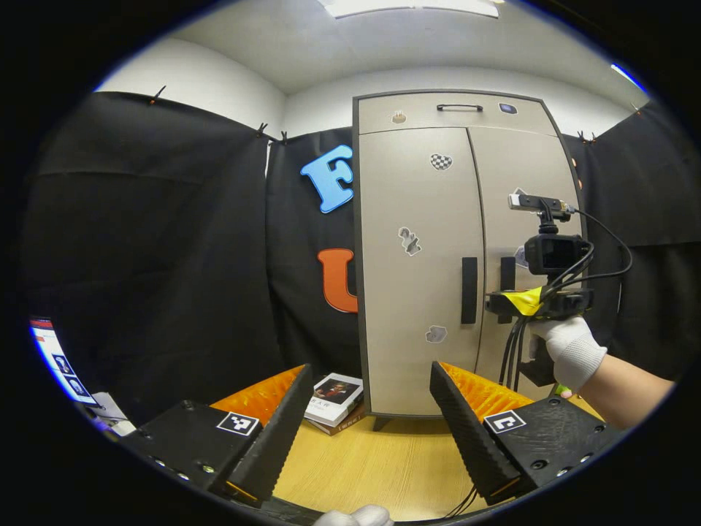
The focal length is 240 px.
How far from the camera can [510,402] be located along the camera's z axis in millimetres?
71

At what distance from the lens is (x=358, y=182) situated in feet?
1.557

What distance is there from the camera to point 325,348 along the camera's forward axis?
40.06 inches

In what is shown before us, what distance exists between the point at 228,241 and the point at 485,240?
88.0cm

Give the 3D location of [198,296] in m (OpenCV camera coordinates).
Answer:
(-0.566, 0.134, 0.729)

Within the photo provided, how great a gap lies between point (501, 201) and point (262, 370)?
1127 mm

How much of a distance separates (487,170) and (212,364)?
1122 mm

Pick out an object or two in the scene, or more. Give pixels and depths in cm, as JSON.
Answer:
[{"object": "cabinet", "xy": [421, 292], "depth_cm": 44.9}]

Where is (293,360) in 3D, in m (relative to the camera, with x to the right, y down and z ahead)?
(-0.296, 0.550, 1.060)

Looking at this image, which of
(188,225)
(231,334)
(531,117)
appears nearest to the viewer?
(531,117)

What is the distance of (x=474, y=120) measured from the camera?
15.19 inches

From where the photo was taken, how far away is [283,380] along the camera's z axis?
11.8 centimetres

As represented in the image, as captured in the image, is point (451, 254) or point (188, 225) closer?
point (451, 254)

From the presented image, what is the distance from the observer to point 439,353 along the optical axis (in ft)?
1.460

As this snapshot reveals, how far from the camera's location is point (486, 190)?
1.295 ft

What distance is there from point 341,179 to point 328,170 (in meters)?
0.083

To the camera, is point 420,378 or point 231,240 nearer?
point 420,378

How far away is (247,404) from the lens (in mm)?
87
